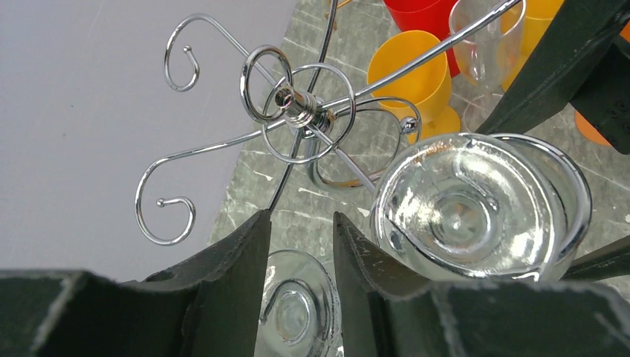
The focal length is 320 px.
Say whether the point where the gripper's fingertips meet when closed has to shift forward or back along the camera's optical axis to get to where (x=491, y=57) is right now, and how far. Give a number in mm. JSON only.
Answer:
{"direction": "forward", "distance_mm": 127}

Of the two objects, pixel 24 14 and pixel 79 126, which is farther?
pixel 79 126

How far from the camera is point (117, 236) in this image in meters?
0.49

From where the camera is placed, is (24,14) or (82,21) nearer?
(24,14)

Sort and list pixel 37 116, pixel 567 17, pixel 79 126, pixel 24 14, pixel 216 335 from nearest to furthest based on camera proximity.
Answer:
1. pixel 216 335
2. pixel 567 17
3. pixel 24 14
4. pixel 37 116
5. pixel 79 126

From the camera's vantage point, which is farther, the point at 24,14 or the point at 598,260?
the point at 24,14

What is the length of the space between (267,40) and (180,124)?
0.24 metres

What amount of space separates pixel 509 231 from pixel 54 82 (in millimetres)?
484

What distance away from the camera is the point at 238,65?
0.58 metres

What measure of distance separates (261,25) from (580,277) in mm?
608

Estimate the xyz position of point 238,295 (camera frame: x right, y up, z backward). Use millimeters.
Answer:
(-20, -30, -84)

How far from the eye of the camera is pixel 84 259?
46.1cm

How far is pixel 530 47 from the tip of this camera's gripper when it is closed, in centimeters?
31.2

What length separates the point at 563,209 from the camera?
0.12 meters

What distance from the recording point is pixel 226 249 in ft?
0.32

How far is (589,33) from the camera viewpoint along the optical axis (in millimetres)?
121

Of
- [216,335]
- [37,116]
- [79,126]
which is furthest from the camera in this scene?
[79,126]

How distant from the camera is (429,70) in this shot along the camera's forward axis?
1.195 ft

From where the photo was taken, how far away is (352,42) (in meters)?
0.56

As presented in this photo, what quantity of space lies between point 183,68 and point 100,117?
0.14 m

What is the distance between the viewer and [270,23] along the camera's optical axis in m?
0.61

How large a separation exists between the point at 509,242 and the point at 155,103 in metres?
0.50

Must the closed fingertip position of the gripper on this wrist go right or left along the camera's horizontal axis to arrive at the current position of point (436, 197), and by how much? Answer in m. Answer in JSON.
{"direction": "right", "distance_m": 0.056}

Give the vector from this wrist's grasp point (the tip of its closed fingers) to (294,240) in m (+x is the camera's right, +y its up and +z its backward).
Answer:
(-0.026, -0.082, -0.382)

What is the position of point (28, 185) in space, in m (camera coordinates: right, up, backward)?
(-0.349, -0.006, -0.387)

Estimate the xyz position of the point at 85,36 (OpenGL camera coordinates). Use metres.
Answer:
(-0.283, 0.178, -0.392)

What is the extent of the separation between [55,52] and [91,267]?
297 millimetres
